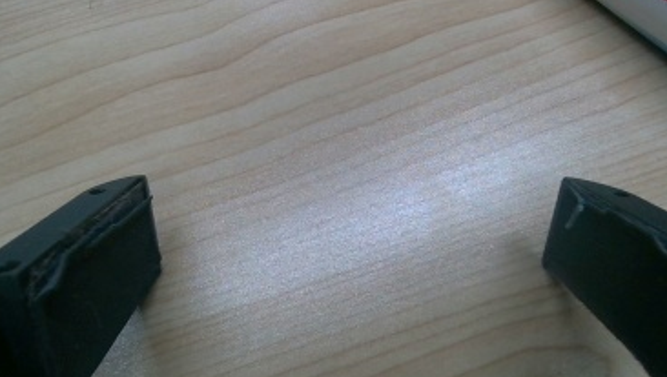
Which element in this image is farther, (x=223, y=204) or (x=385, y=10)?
(x=385, y=10)

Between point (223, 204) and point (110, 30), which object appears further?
point (110, 30)

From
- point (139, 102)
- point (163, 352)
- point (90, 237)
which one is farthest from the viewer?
point (139, 102)

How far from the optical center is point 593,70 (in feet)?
0.412

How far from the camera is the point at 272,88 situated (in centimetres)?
11.8

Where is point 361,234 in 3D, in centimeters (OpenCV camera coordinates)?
(0.7, 1.2, 10.1)

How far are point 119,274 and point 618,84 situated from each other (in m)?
0.146

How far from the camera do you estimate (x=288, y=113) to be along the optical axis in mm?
115

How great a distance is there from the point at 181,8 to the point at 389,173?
0.088 m

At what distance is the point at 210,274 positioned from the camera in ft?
0.314

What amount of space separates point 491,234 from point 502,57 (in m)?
0.059

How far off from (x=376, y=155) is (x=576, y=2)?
3.69 inches

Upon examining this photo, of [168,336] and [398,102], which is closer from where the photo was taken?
[168,336]

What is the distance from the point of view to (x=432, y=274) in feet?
0.321

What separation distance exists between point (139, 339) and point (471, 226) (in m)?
0.085

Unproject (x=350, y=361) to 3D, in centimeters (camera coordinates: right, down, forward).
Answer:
(0.4, 3.9, 8.9)

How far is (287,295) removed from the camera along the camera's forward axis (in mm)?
94

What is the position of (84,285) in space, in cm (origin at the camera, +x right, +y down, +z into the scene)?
(-4.0, 1.5, 6.2)

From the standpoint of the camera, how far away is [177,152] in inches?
4.27

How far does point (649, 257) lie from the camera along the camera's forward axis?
6.2cm

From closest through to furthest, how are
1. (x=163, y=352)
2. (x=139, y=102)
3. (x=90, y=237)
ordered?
(x=90, y=237) < (x=163, y=352) < (x=139, y=102)

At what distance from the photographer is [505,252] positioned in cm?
10.1
